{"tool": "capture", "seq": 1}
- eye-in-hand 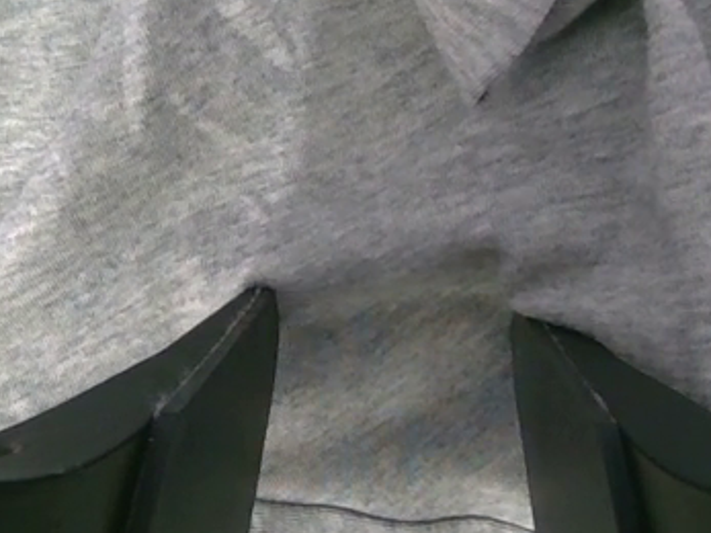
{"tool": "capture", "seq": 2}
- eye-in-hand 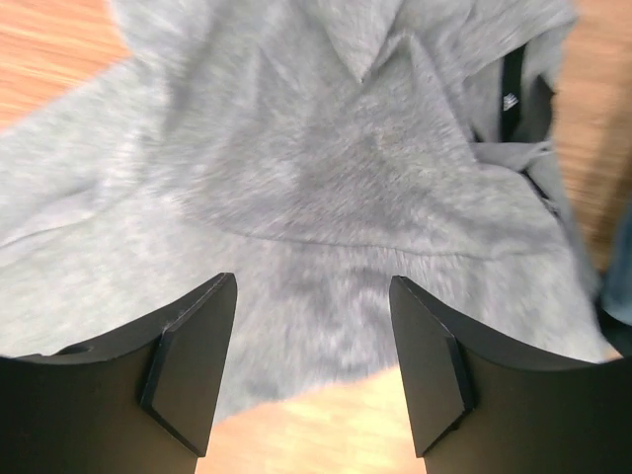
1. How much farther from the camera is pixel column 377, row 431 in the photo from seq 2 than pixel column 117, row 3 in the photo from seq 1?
10.6 centimeters
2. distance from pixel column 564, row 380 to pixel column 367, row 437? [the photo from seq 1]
Roughly 5.9 centimeters
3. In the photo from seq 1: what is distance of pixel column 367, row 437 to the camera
Roughly 15.3 centimeters
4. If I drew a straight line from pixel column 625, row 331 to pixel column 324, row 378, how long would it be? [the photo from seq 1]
Roughly 5.7 centimeters
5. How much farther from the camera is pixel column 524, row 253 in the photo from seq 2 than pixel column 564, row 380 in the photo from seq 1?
9.1 centimeters
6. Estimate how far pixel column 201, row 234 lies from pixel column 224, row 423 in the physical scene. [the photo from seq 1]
Roughly 5.0 centimeters
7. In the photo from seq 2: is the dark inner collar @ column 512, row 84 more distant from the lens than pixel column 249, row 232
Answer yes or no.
No
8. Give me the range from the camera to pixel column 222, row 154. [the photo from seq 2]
Roughly 22.6 centimeters
